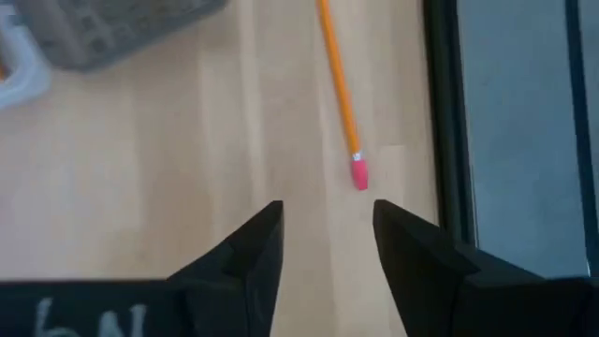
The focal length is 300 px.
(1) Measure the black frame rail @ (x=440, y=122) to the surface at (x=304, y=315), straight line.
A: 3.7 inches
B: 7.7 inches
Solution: B
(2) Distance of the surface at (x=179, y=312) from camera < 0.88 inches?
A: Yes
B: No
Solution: B
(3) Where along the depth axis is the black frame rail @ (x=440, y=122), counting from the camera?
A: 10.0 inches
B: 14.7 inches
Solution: A
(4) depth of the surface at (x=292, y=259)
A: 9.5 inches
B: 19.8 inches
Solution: A
